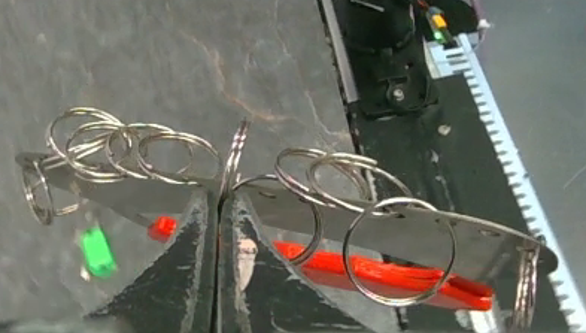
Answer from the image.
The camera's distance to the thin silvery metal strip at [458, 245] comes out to 16 centimetres.
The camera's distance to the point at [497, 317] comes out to 50 centimetres.
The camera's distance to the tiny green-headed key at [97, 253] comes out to 56 centimetres.
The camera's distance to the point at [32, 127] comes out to 66 centimetres.
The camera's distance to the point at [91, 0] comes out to 76 centimetres.
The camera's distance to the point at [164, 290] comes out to 9 centimetres.
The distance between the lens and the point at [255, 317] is 8 centimetres.
